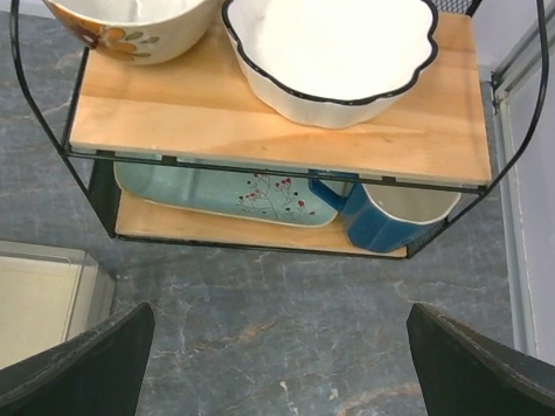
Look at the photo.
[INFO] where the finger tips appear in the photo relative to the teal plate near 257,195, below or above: below
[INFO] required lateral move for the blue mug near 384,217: right
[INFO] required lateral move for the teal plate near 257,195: left
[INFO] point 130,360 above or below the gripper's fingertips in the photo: below
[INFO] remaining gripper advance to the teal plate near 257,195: 0.250 meters
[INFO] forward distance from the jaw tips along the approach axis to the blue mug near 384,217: 0.163 meters
